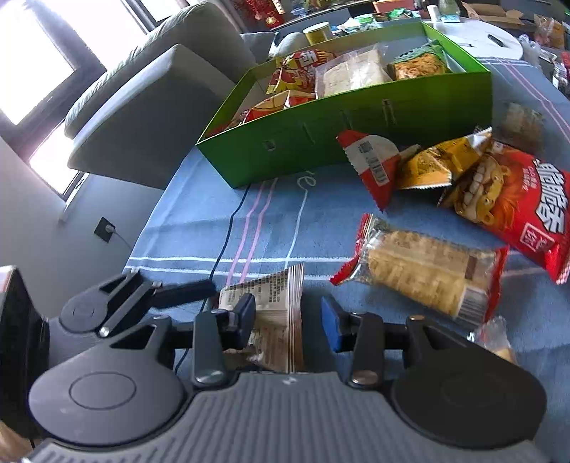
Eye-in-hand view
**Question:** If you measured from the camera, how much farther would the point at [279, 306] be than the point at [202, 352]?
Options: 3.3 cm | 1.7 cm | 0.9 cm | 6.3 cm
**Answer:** 6.3 cm

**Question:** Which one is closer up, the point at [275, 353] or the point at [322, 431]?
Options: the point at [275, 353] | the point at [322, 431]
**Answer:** the point at [322, 431]

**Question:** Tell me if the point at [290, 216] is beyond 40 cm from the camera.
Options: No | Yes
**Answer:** No

